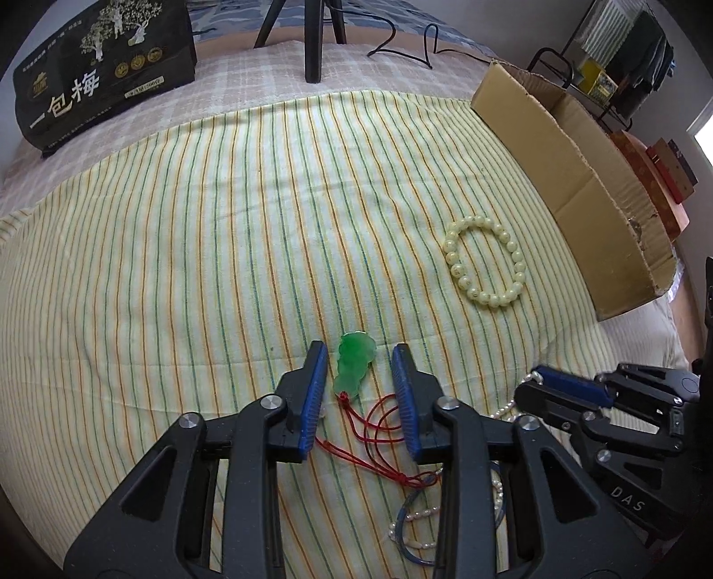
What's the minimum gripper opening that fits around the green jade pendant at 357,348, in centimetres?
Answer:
1.4
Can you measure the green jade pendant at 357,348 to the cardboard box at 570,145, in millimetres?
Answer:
209
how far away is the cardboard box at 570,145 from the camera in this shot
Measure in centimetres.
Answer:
14.1
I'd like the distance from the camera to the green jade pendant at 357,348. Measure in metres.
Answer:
0.121
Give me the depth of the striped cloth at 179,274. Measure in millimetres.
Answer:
121
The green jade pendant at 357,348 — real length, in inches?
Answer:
1.2
